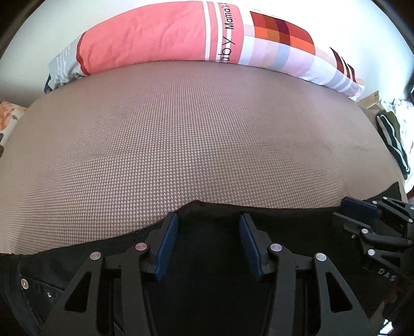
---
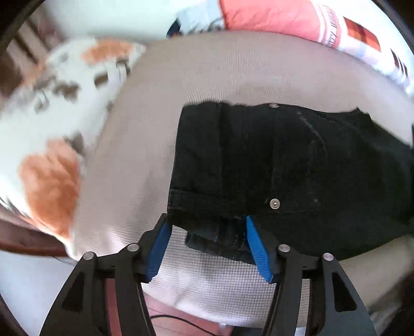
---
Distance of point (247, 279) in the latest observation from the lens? About 14.3 cm.
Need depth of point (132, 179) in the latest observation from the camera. About 21.0 cm.
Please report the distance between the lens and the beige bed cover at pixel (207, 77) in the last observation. About 25.3 cm.
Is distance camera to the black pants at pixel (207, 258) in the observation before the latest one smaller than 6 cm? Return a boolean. False
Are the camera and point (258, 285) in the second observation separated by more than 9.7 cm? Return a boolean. True
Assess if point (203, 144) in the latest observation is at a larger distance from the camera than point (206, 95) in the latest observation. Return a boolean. False
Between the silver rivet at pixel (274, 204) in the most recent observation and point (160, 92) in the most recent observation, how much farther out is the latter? About 12.4 cm.
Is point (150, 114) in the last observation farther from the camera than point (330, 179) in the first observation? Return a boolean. True
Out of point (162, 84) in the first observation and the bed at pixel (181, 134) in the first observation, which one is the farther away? Point (162, 84) in the first observation.
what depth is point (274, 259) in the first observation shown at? About 6.9 cm.
